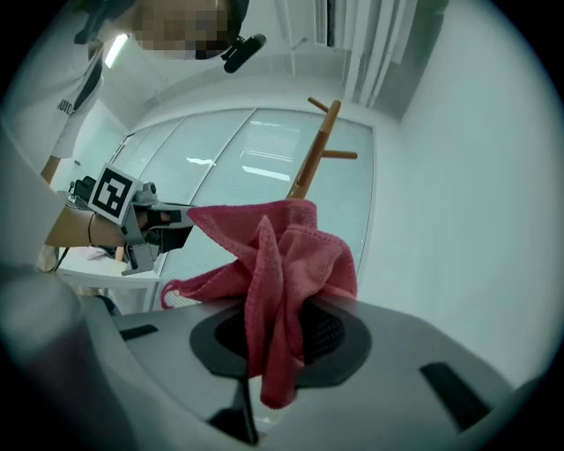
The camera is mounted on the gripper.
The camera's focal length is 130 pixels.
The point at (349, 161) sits 767 mm from the camera.
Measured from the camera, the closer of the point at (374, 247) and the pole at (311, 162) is the pole at (311, 162).
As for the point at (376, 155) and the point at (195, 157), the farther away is the point at (195, 157).
